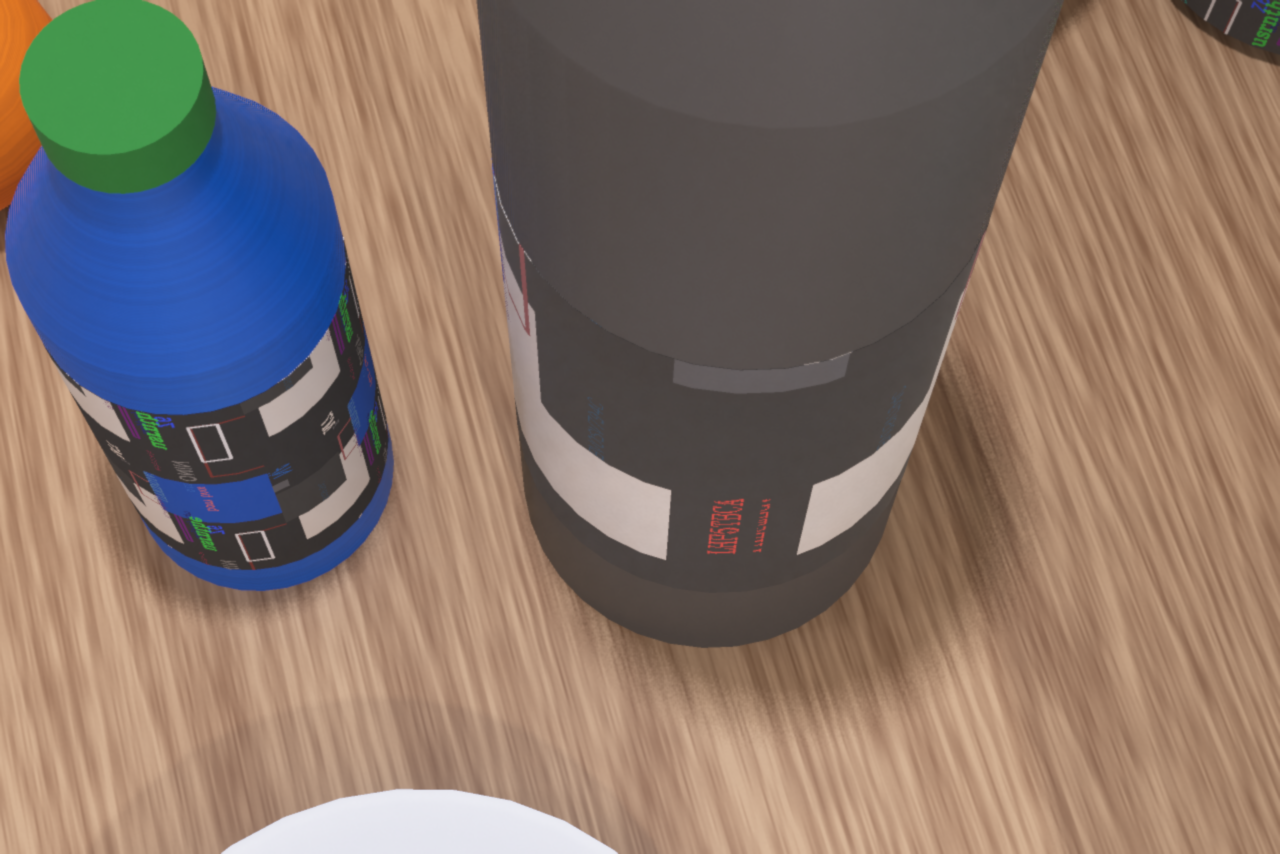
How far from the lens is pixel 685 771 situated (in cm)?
49.1

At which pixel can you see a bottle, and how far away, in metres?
(197, 301), 0.386 metres

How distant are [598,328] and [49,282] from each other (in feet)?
0.335

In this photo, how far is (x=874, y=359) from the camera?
1.210 ft

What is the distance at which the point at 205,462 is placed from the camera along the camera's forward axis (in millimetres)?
432

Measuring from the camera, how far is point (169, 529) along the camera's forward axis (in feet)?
1.570

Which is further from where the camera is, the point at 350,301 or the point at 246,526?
the point at 246,526

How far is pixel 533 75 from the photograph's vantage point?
0.307 meters

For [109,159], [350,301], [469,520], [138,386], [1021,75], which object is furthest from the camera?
[469,520]

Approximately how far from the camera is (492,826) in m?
0.470

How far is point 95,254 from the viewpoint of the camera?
379 mm

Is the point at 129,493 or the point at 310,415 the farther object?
the point at 129,493

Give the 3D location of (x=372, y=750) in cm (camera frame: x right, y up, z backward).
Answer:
(-6.0, -7.3, -49.2)

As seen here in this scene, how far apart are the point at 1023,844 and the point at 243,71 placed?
0.896 ft

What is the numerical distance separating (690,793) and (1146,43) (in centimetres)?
23.2

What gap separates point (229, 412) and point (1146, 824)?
22.4 centimetres

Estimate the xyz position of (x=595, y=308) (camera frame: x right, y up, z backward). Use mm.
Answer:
(-7, 19, -357)

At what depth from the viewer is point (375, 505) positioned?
19.88 inches
